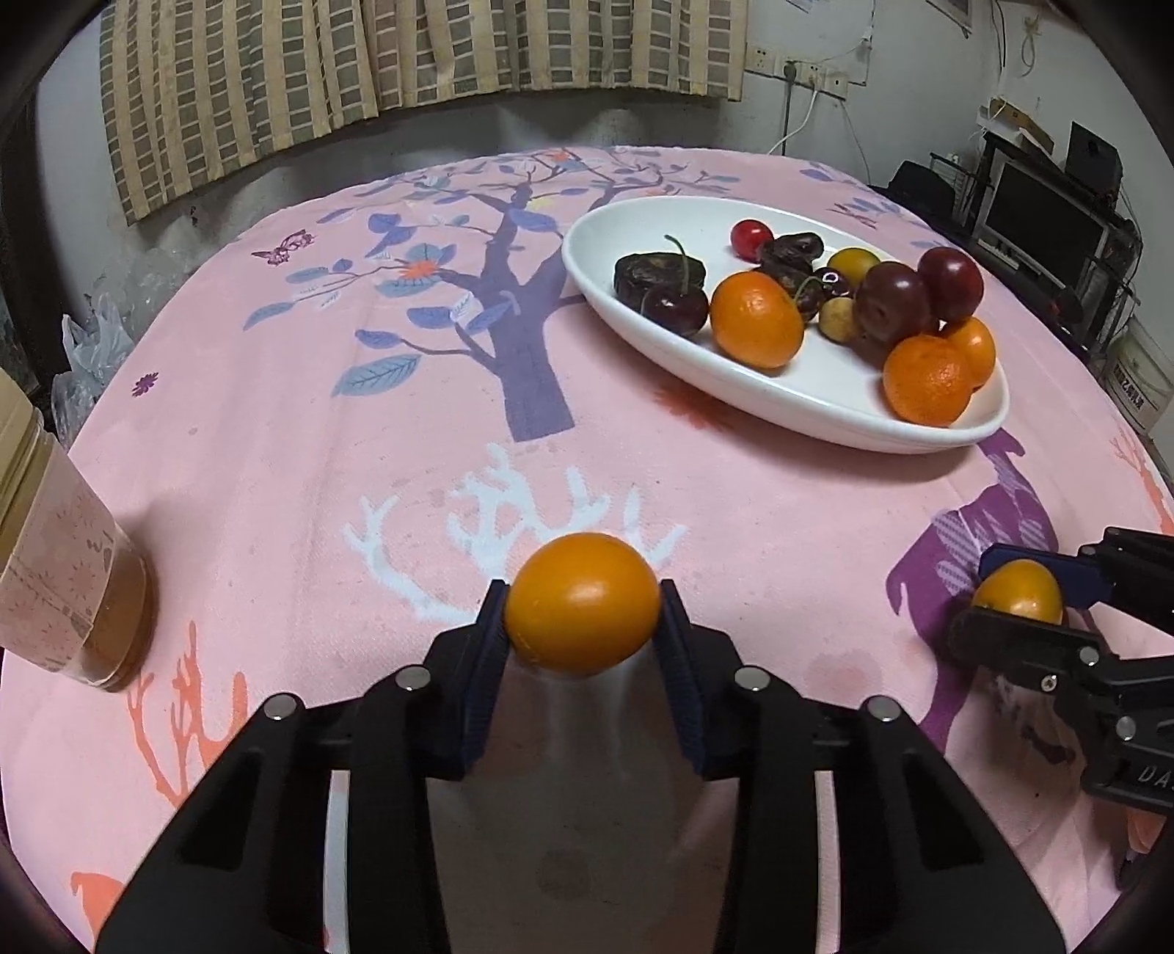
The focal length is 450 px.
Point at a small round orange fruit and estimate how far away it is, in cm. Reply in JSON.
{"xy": [584, 613], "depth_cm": 9.5}
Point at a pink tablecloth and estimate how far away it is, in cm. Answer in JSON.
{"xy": [294, 456], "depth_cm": 15.5}
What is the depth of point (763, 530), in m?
0.14
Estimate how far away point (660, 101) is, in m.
0.74
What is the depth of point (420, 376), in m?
0.18
